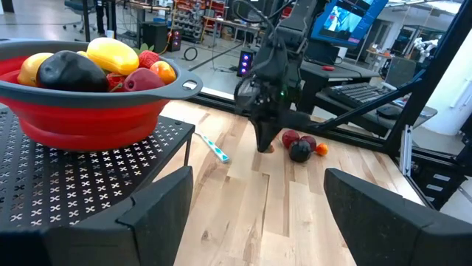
estimated width of the small dark fruit at 300,147: 43mm
the red strawberry at 148,56 / the small dark fruit at 300,147 distance: 320mm
more distant: the red strawberry at 148,56 or the small red fruit at 290,136: The small red fruit
more distant: the small dark fruit at 300,147 or the red bowl at 74,121: The small dark fruit
